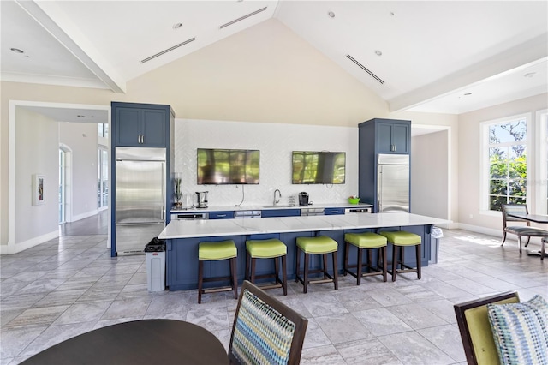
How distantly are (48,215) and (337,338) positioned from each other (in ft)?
21.1

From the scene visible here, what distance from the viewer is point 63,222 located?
791 centimetres

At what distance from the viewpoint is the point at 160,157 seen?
466 cm

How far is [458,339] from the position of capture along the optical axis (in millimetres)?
2227

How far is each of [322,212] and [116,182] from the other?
3814 mm

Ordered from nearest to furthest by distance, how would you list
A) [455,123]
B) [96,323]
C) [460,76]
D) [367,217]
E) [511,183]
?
[96,323] → [367,217] → [460,76] → [511,183] → [455,123]

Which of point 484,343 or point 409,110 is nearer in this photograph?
point 484,343

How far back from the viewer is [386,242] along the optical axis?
3371mm

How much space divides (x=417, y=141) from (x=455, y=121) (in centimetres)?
121

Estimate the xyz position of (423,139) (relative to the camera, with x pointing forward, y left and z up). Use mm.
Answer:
(7820, -4418, 1279)

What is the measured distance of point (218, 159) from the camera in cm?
534

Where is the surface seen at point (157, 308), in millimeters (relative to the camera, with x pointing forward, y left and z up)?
(2725, 1195, -1301)

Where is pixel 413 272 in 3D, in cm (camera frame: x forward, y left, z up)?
(358, -189, -121)

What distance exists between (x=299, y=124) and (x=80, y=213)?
7.76 metres

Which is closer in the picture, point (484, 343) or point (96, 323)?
point (484, 343)

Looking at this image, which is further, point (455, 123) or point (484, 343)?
point (455, 123)

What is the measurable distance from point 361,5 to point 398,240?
3.72m

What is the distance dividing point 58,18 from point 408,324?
468 centimetres

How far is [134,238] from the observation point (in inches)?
182

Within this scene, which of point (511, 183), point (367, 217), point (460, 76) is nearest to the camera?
point (367, 217)

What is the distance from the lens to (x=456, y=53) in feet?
14.2

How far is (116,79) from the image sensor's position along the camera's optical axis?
455 centimetres

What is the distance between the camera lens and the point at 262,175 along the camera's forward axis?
569cm
